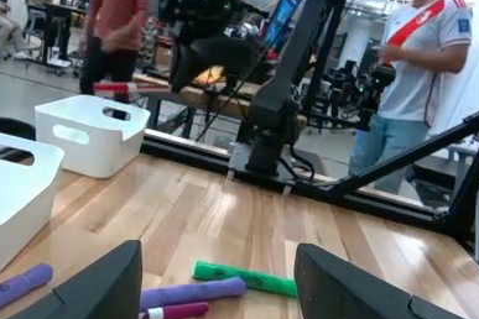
Prompt: Fingertips to the red marker seen at x=192, y=309: how far? Give it in cm.
Response: 26.5 cm

Prompt: Lateral offset, tool tip to the green marker seen at x=264, y=282? Give it in cm.
Response: right by 6.6 cm

Prompt: How deep is the green marker seen at x=264, y=282 relative to the fingertips, in the gripper's pointing direction? Give it in cm.
Response: 27.1 cm

